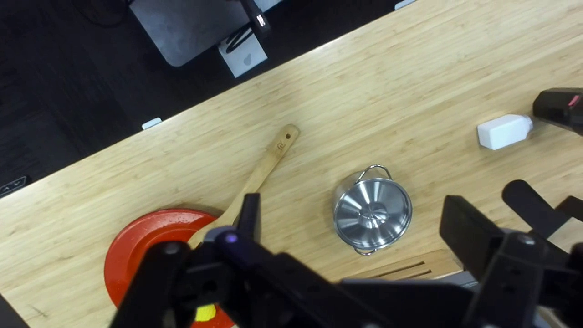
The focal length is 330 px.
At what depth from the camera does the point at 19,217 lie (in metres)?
0.533

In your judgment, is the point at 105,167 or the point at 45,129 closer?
the point at 105,167

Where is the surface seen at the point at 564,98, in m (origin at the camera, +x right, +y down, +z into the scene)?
(0.389, -0.096, 0.477)

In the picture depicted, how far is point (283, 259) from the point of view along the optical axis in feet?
0.319

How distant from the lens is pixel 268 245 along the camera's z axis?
0.578 meters

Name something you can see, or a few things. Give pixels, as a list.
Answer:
- microwave (457, 279)

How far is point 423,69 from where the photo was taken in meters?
0.502

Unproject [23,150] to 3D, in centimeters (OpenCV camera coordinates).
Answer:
(-107.2, -6.3, 134.3)

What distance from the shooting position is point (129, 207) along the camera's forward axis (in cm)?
53.9

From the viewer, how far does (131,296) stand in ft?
0.287

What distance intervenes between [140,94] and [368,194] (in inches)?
44.20

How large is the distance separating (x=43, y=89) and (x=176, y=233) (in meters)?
1.131

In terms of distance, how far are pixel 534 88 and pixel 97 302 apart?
2.663ft

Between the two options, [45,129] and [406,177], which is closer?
[406,177]

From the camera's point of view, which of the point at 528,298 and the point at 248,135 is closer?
the point at 528,298

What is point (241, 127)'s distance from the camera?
511 millimetres

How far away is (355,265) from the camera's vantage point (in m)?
0.603

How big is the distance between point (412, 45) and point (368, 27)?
0.073 m
